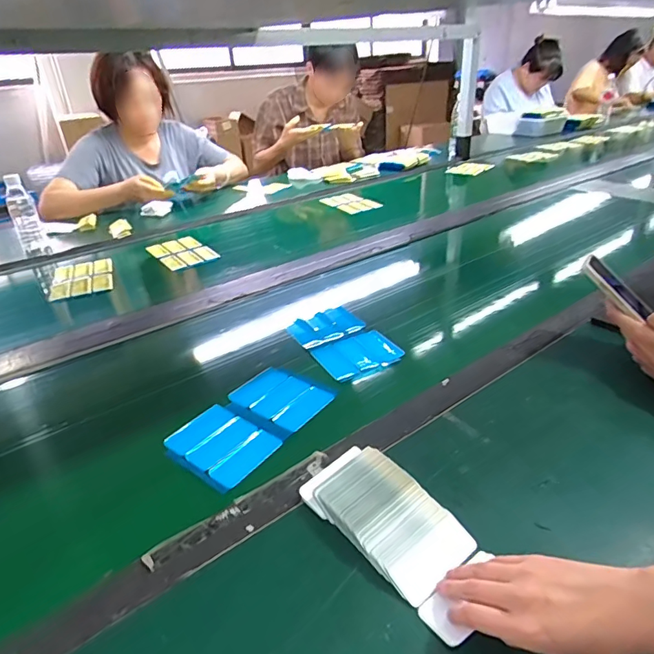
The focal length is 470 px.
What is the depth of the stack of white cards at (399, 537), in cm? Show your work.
Edges: (327, 466), (443, 578)
Physical size ~ 15.0 cm
Size in the image = sqrt((443 - 327)**2 + (578 - 466)**2) = 161 px
Depth = focal length * physical size / size in the image = 470 * 15.0 / 161 = 43.8 cm
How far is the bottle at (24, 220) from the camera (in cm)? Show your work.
Edges: (9, 174), (39, 256)
Physical size ~ 22.0 cm
Size in the image = sqrt((39 - 9)**2 + (256 - 174)**2) = 87 px
Depth = focal length * physical size / size in the image = 470 * 22.0 / 87 = 118.9 cm
